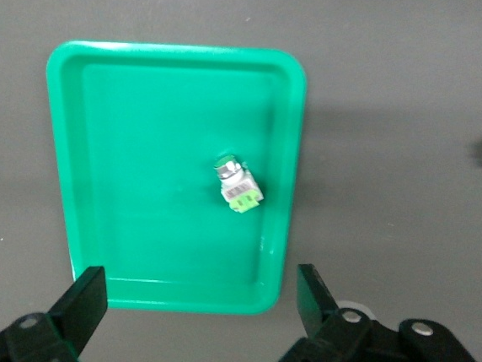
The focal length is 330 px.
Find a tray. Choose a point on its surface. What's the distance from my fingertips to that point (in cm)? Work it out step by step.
Where the fingertips would meet: pixel (202, 286), depth: about 16.4 cm
Tray: pixel (78, 168), depth: about 37.4 cm
Forward = object depth - fingertip depth = 37.4 - 16.4 = 21.0 cm
Right of the fingertips: about -15.6 cm
Down from the fingertips: about -5.6 cm
Distance = sqrt(forward^2 + right^2 + down^2) = sqrt(21.0^2 + (-15.6)^2 + (-5.6)^2) = 26.8 cm
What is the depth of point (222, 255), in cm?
43.0
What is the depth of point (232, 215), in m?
0.410
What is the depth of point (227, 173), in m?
0.362
